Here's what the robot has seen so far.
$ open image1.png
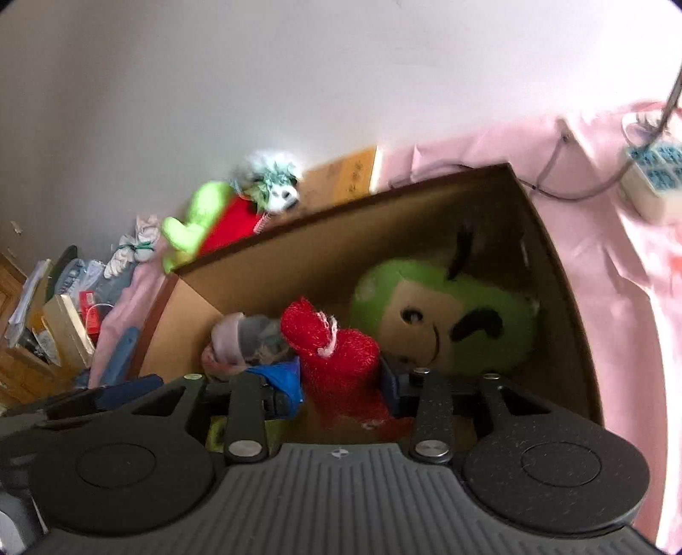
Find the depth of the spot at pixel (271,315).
The spot at pixel (271,315) sits about 13.4 inches away.
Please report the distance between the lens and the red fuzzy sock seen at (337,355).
Its depth is about 5.0 inches.
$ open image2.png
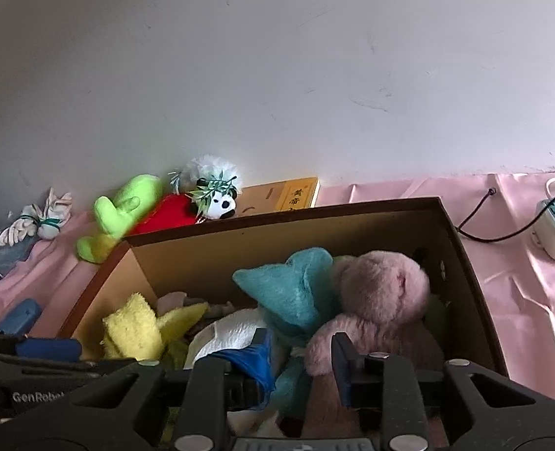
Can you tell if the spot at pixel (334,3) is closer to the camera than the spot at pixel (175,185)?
Yes
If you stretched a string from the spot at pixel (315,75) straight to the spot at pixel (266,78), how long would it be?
That's roughly 3.0 inches.
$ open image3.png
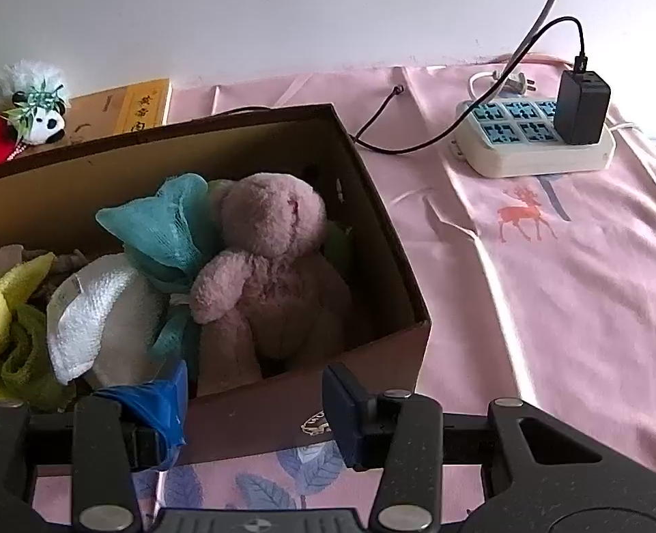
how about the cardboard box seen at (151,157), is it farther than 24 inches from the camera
No
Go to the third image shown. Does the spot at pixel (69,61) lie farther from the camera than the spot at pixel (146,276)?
Yes
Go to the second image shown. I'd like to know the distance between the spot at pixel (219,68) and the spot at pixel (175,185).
Best guess: 8.1 inches.
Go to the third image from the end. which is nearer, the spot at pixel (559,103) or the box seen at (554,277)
Should be the box seen at (554,277).
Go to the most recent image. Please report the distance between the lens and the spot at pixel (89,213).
I'd say 14.7 inches.
